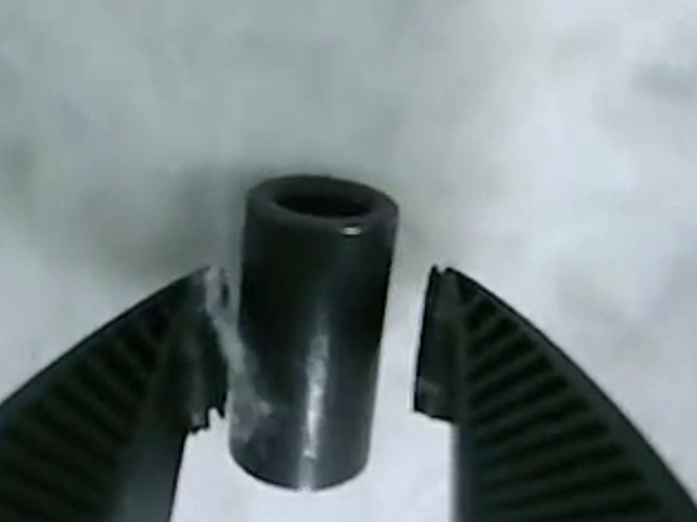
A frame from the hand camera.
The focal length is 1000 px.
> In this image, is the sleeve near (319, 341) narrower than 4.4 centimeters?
Yes.
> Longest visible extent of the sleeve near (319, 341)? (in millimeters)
About 40 millimeters.
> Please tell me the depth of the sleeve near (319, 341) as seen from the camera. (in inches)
About 4.7 inches.
